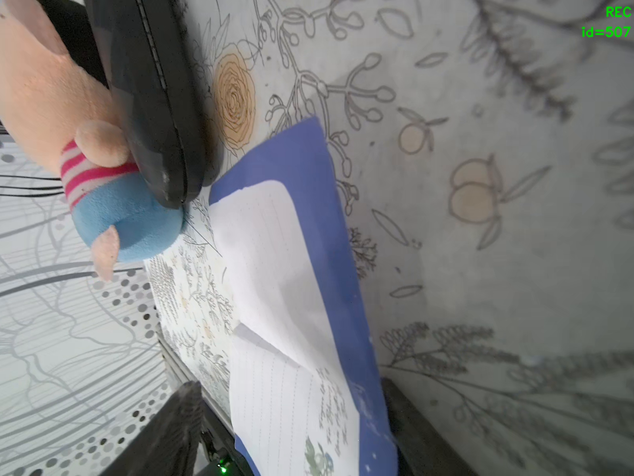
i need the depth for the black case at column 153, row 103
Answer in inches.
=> ~4.9 in
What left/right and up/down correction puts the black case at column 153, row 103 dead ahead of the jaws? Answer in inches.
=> 2.4 in to the left, 3.3 in up
